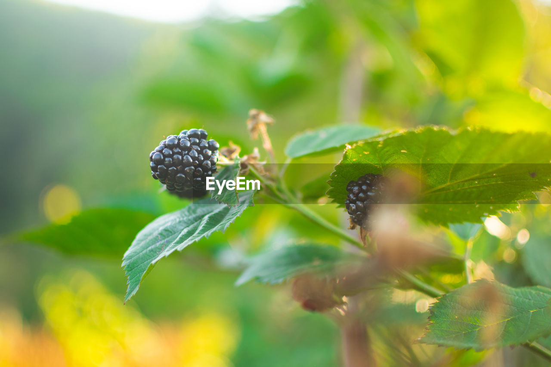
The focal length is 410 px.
[request] Edge to edge, how wide is the ripe black blackberry near x=185, y=162?
[reply] 1.8 cm
[request] Please report the distance between the lens and the ripe black blackberry near x=185, y=162.
[reply] 11.0 cm
[request] What's the range from the camera to the leaf with toothed edge near x=177, y=235?
[reply] 10.2 cm
